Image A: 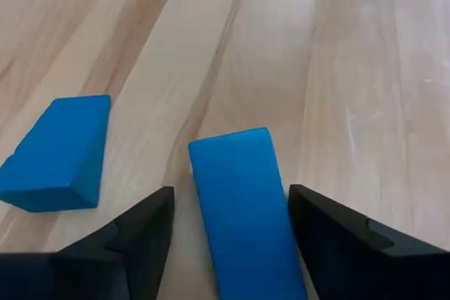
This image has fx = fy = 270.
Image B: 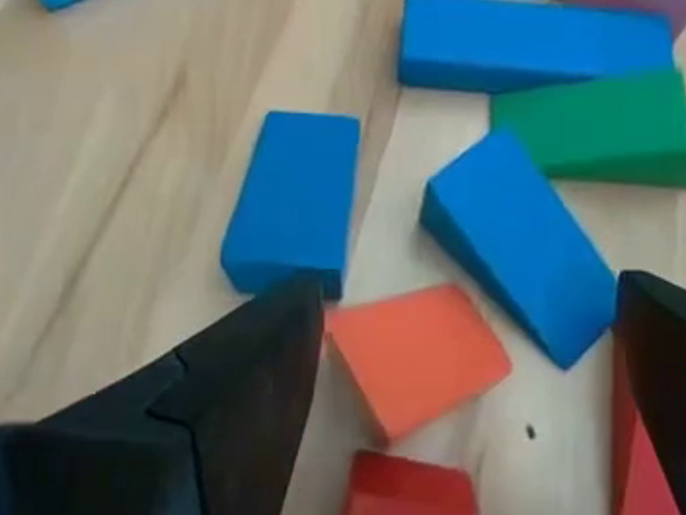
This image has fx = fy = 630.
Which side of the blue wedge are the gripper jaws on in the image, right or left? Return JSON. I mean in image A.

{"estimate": "right"}

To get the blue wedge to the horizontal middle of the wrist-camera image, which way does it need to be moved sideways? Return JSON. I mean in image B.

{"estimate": "left"}

